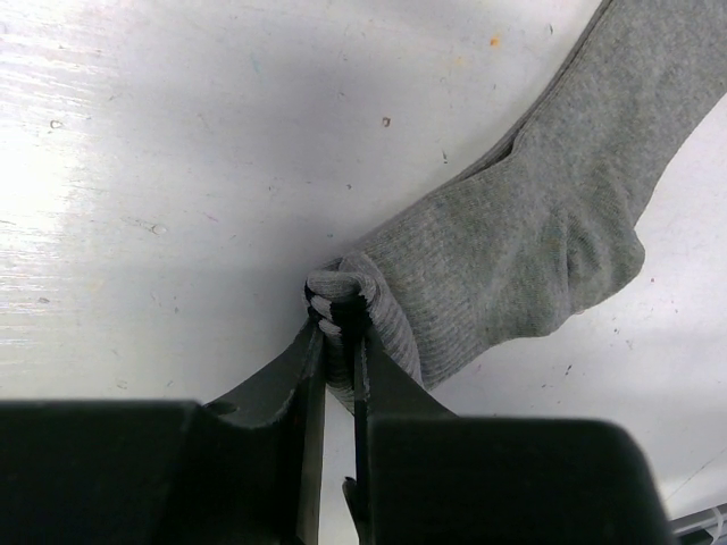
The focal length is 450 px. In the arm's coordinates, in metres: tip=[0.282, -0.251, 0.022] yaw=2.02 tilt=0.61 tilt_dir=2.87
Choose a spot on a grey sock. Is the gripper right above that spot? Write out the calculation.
Grey sock: at (524, 241)
Going straight down, the gripper lands at: (330, 310)
Gap right in the image: about 0.078 m
Gap up in the image: about 0.018 m
Image right, in the arm's axes = (cos(yaw), sin(yaw)) = (cos(2.02), sin(2.02)) = (-0.434, 0.901)
Image up, in the arm's axes = (-sin(yaw), cos(yaw)) = (-0.901, -0.434)
Move = gap right * image right + gap up * image up = 0.078 * (-0.434, 0.901) + 0.018 * (-0.901, -0.434) = (-0.050, 0.062) m
Goal = tip + move = (0.282, -0.251) + (-0.050, 0.062) = (0.232, -0.189) m
Length of the move = sqrt((-0.050)^2 + 0.062^2) = 0.080 m
Lined up (within 0.02 m)? 0.080 >= 0.02, so no
